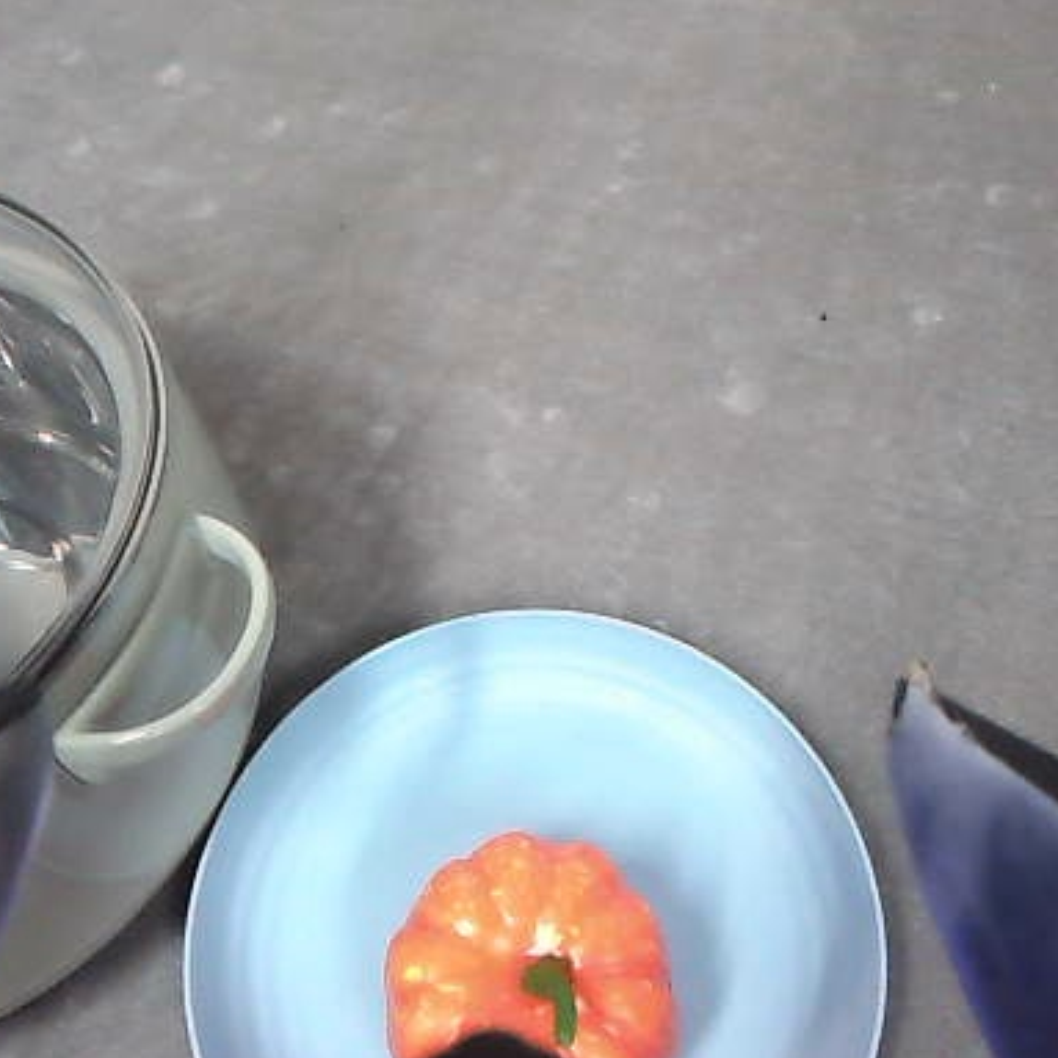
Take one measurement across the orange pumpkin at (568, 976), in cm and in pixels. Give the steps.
Actual size: about 7.2 cm
Opposite edges: (400, 929), (671, 1006)
Size in the image = sqrt((671 - 400)^2 + (1006 - 929)^2) = 282 px
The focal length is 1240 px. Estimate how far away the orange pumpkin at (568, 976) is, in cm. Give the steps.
Depth = focal length * actual size / size in the image = 1240 * 7.2 / 282 = 31.7 cm
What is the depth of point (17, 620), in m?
0.447
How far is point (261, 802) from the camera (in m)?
0.393
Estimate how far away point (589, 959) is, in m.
0.318
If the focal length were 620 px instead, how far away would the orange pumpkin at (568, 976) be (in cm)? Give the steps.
Depth = focal length * actual size / size in the image = 620 * 7.2 / 282 = 15.8 cm
